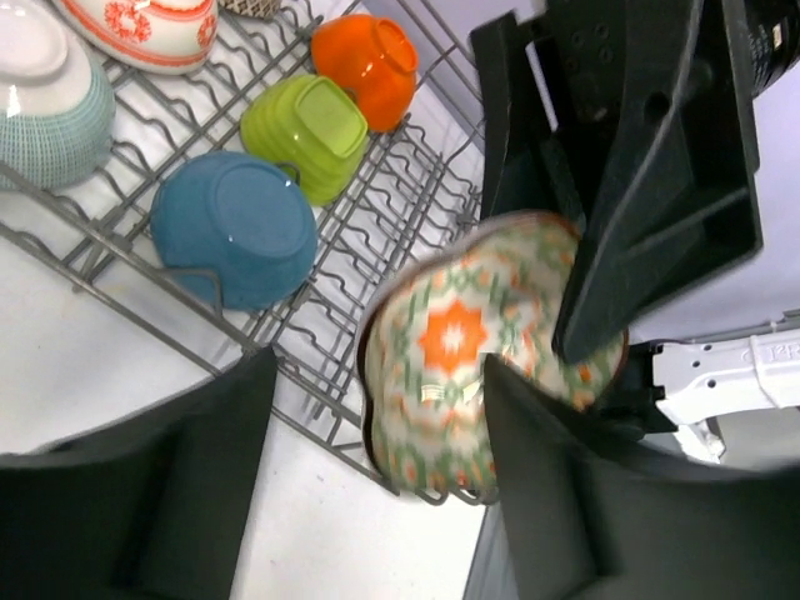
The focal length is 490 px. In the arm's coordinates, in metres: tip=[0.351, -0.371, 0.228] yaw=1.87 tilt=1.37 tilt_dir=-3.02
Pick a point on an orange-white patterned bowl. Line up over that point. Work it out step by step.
Orange-white patterned bowl: at (143, 24)
Going straight down, the gripper lands at: (378, 361)
Error right in the image ≈ -0.079 m
Error up in the image ≈ 0.246 m
Image right, in the arm's axes = (cos(yaw), sin(yaw)) = (cos(1.87), sin(1.87)) = (-0.295, 0.956)
Image up, in the arm's axes = (-sin(yaw), cos(yaw)) = (-0.956, -0.295)
Move = error right × image right + error up × image up = -0.079 × (-0.295, 0.956) + 0.246 × (-0.956, -0.295) = (-0.212, -0.148) m
Target = tip + move = (0.351, -0.371) + (-0.212, -0.148) = (0.139, -0.519) m
Length of the move = √((-0.212)² + (-0.148)²) = 0.259 m
Lined up before the move (within 0.02 m)? 0.259 ≥ 0.02, so no
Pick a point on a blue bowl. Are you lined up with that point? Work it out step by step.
Blue bowl: at (239, 231)
Going straight down, the gripper lands at: (378, 361)
Error right in the image ≈ 0.004 m
Error up in the image ≈ 0.120 m
Image right, in the arm's axes = (cos(yaw), sin(yaw)) = (cos(1.87), sin(1.87)) = (-0.295, 0.956)
Image up, in the arm's axes = (-sin(yaw), cos(yaw)) = (-0.956, -0.295)
Move = error right × image right + error up × image up = 0.004 × (-0.295, 0.956) + 0.120 × (-0.956, -0.295) = (-0.116, -0.032) m
Target = tip + move = (0.351, -0.371) + (-0.116, -0.032) = (0.235, -0.403) m
Length of the move = √((-0.116)² + (-0.032)²) = 0.120 m
Lined up (within 0.02 m)? 0.120 ≥ 0.02, so no
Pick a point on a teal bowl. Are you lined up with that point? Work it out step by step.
Teal bowl: at (50, 105)
Going straight down, the gripper lands at: (378, 361)
Error right in the image ≈ -0.107 m
Error up in the image ≈ 0.150 m
Image right, in the arm's axes = (cos(yaw), sin(yaw)) = (cos(1.87), sin(1.87)) = (-0.295, 0.956)
Image up, in the arm's axes = (-sin(yaw), cos(yaw)) = (-0.956, -0.295)
Move = error right × image right + error up × image up = -0.107 × (-0.295, 0.956) + 0.150 × (-0.956, -0.295) = (-0.112, -0.147) m
Target = tip + move = (0.351, -0.371) + (-0.112, -0.147) = (0.239, -0.518) m
Length of the move = √((-0.112)² + (-0.147)²) = 0.185 m
Lined up (within 0.02 m)? 0.185 ≥ 0.02, so no
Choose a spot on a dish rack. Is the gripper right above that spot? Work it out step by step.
Dish rack: at (414, 213)
Going straight down, the gripper lands at: (378, 361)
Error right in the image ≈ 0.193 m
Error up in the image ≈ 0.244 m
Image right, in the arm's axes = (cos(yaw), sin(yaw)) = (cos(1.87), sin(1.87)) = (-0.295, 0.956)
Image up, in the arm's axes = (-sin(yaw), cos(yaw)) = (-0.956, -0.295)
Move = error right × image right + error up × image up = 0.193 × (-0.295, 0.956) + 0.244 × (-0.956, -0.295) = (-0.290, 0.113) m
Target = tip + move = (0.351, -0.371) + (-0.290, 0.113) = (0.061, -0.258) m
Length of the move = √((-0.290)² + 0.113²) = 0.311 m
Lined up (within 0.02 m)? 0.311 ≥ 0.02, so no
